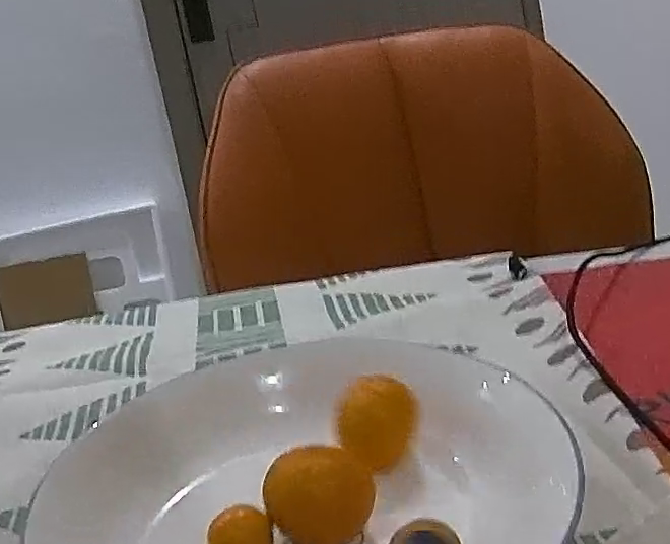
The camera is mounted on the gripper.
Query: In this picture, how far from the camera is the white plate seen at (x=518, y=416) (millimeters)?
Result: 294
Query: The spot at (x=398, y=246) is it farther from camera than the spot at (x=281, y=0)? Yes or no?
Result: no
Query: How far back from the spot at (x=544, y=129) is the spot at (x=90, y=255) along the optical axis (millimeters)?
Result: 939
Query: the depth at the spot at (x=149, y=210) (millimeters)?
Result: 1719
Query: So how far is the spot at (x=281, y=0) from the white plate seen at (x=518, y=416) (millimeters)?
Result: 1493
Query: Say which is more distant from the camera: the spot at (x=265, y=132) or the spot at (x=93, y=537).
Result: spot at (x=265, y=132)
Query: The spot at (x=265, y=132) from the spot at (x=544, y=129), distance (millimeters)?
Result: 299
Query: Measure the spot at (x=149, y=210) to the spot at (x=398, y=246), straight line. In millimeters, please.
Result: 1046
